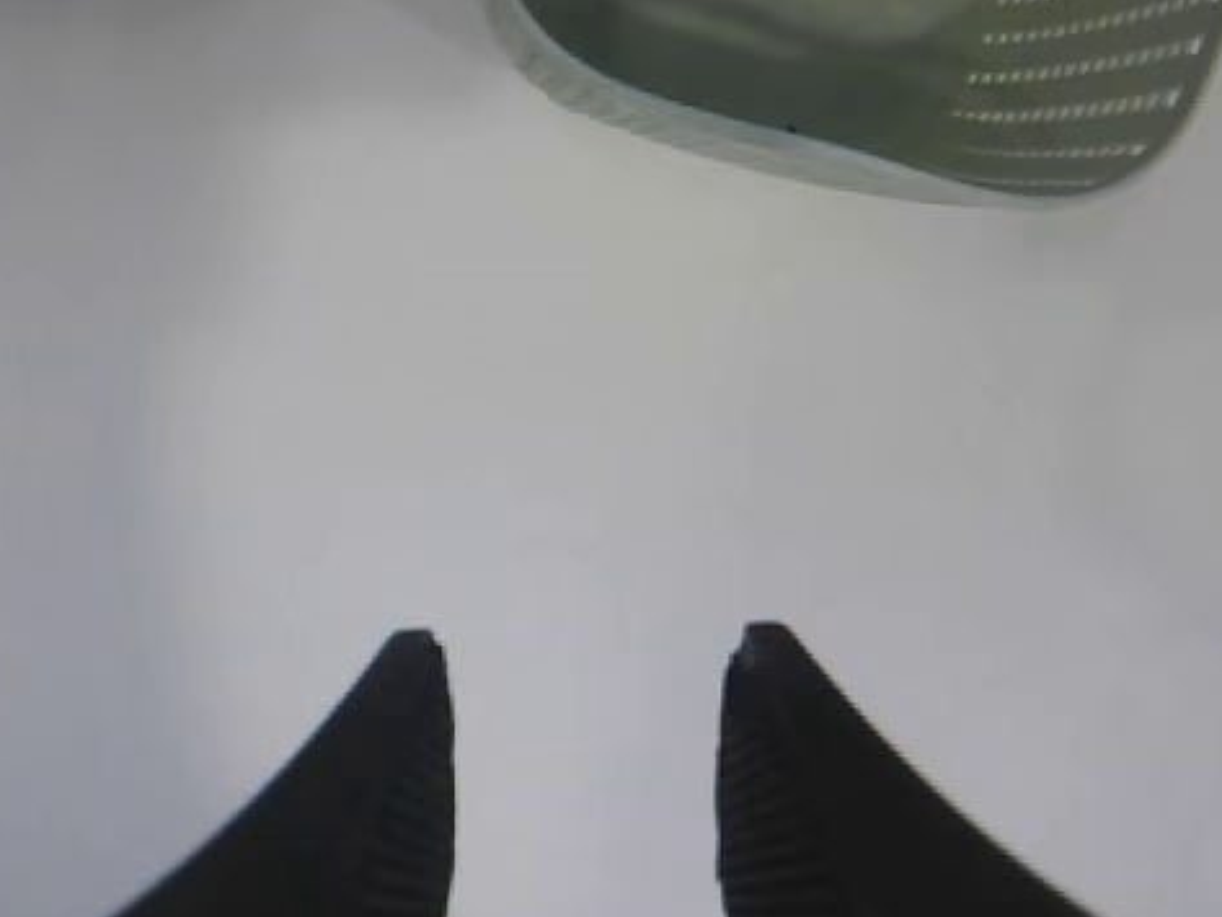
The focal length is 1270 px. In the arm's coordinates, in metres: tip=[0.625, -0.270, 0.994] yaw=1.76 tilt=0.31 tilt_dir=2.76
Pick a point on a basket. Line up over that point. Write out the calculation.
Basket: at (1107, 58)
Spot straight below the gripper: (428, 370)
Error right in the image ≈ 0.151 m
Error up in the image ≈ 0.074 m
Image right, in the arm's axes = (cos(yaw), sin(yaw)) = (cos(1.76), sin(1.76)) = (-0.188, 0.982)
Image up, in the arm's axes = (-sin(yaw), cos(yaw)) = (-0.982, -0.188)
Move = error right × image right + error up × image up = 0.151 × (-0.188, 0.982) + 0.074 × (-0.982, -0.188) = (-0.101, 0.134) m
Target = tip + move = (0.625, -0.270) + (-0.101, 0.134) = (0.524, -0.136) m
Length of the move = √((-0.101)² + 0.134²) = 0.168 m
Already lined up (within 0.02 m)? 0.168 ≥ 0.02, so no
